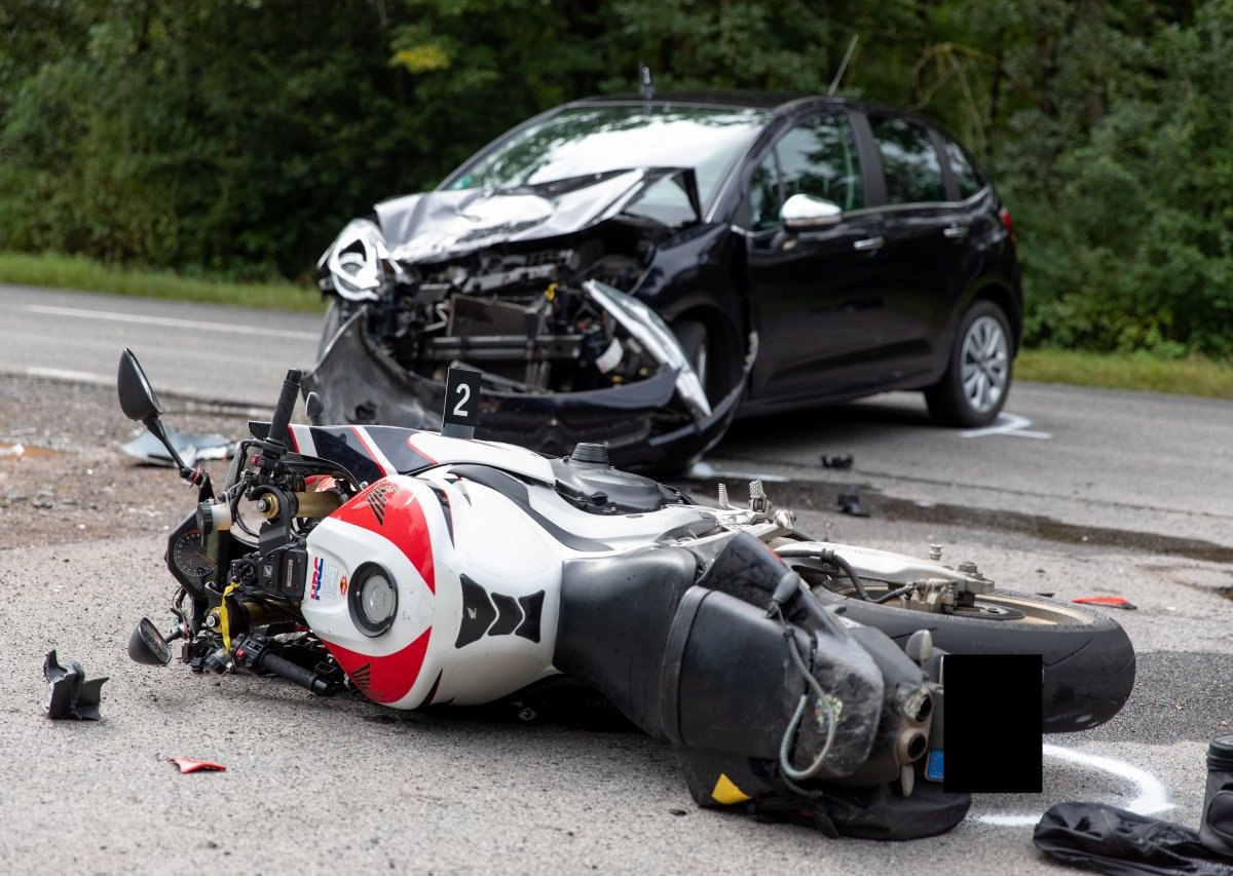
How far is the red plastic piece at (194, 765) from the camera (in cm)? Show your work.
Edges: (169, 762), (226, 767)
Real span ≈ 13.2 cm
Span in pixels = √((226 − 169)² + (767 − 762)²) = 57 px
Focal length ≈ 3200 px
Depth = focal length × real span / span in pixels = 3200 × 13.2 / 57 = 741.1 cm
